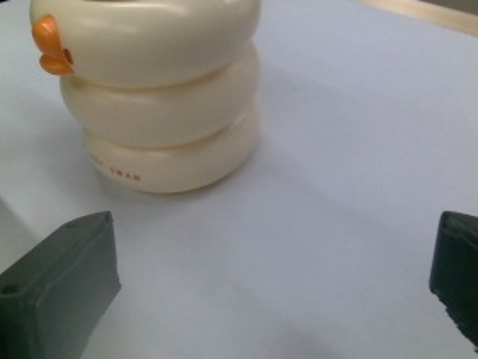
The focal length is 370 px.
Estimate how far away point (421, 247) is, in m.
0.176
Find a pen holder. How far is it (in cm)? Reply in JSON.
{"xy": [152, 58], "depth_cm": 14.2}
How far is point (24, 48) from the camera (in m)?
0.335
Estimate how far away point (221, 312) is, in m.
0.158
